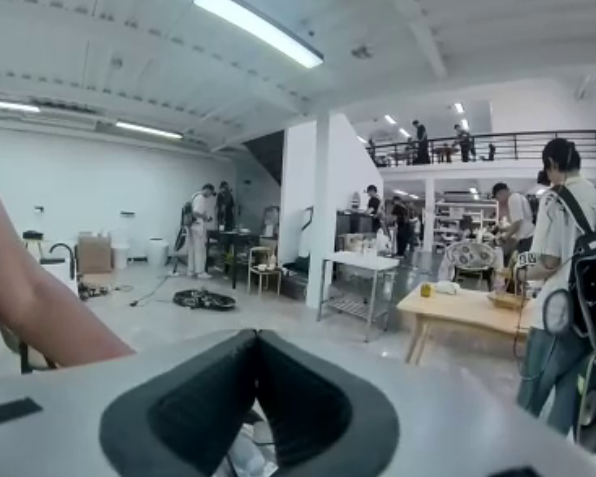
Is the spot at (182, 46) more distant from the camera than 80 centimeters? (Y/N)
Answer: Y
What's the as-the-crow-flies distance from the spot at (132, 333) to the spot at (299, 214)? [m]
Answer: 2.914 meters
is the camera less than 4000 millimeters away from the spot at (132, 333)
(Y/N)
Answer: Y
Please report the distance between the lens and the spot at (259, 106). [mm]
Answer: 3291 millimeters
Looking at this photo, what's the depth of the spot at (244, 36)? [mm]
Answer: 1794 millimeters
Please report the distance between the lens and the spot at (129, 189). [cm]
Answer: 394.1 centimeters
